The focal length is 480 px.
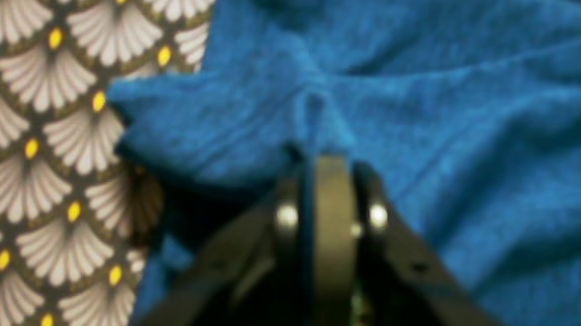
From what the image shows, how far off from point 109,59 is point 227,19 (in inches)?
1.75

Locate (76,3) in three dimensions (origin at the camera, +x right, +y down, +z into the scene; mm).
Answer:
(-76, -56, 184)

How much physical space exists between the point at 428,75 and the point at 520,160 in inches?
1.69

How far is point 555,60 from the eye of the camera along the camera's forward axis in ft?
0.550

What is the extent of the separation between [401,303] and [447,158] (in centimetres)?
7.7

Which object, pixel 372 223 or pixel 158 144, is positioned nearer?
pixel 372 223

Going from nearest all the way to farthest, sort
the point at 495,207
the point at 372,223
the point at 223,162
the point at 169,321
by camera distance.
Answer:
1. the point at 169,321
2. the point at 372,223
3. the point at 223,162
4. the point at 495,207

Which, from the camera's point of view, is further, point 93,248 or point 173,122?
point 93,248

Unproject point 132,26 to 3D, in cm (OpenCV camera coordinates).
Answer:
(-5.6, -4.8, 18.3)

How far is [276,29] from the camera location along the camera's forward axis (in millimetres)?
175

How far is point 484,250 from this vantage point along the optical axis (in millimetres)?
150

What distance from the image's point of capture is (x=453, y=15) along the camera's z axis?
0.171 metres

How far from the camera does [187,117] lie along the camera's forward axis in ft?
0.483

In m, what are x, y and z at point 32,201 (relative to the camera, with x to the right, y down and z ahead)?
(-0.090, 0.014, 0.172)

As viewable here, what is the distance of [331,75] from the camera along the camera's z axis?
171 mm

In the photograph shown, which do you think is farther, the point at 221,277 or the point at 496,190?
the point at 496,190

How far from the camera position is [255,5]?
0.176 m

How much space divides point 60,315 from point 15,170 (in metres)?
0.053

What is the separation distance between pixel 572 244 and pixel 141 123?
144mm

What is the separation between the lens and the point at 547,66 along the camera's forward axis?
0.168 m

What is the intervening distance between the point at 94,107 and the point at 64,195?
3.3 centimetres

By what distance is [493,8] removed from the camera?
0.559ft

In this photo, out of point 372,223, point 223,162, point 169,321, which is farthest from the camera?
point 223,162
